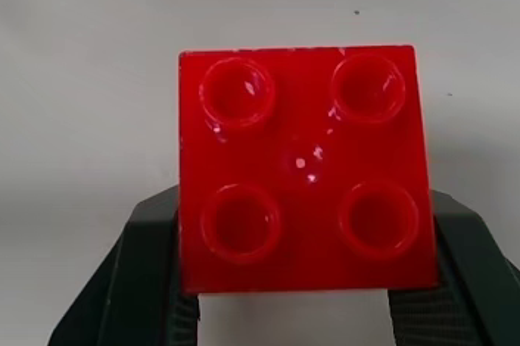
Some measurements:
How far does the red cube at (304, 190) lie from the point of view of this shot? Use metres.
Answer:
0.071 m
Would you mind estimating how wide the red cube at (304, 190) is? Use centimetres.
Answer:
3.1 cm
